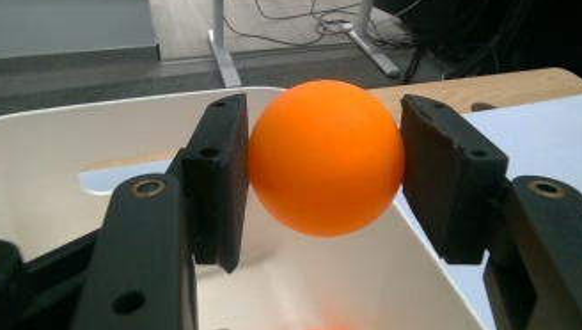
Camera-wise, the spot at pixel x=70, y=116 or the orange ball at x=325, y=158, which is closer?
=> The orange ball at x=325, y=158
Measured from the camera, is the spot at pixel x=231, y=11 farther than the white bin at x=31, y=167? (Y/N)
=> Y
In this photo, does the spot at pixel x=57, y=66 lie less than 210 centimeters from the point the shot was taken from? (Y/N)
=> Y
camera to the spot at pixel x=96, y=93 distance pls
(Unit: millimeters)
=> Approx. 1539 millimeters
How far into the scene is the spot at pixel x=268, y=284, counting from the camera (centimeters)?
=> Approx. 29.0 centimeters
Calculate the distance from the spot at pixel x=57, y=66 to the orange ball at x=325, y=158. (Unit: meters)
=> Approx. 1.883 meters
